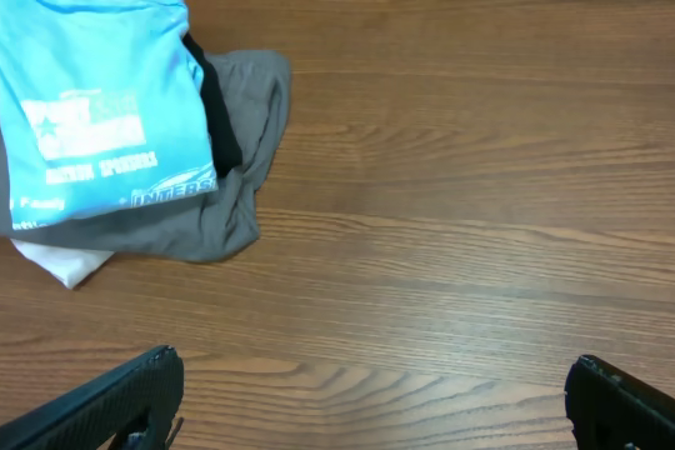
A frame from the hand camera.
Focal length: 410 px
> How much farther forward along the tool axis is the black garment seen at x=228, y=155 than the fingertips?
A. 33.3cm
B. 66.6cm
A.
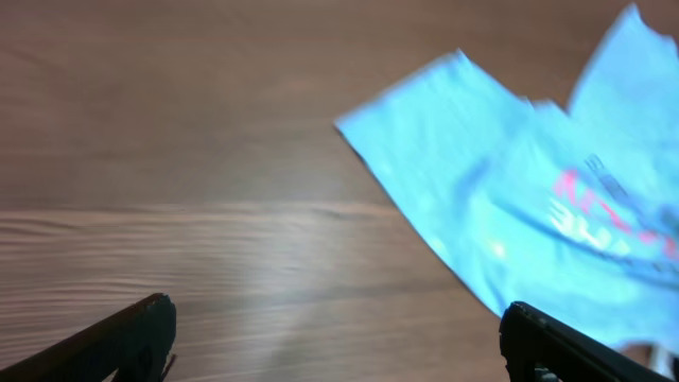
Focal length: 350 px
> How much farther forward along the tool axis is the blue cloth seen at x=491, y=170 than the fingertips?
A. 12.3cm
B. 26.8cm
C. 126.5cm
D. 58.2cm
B.
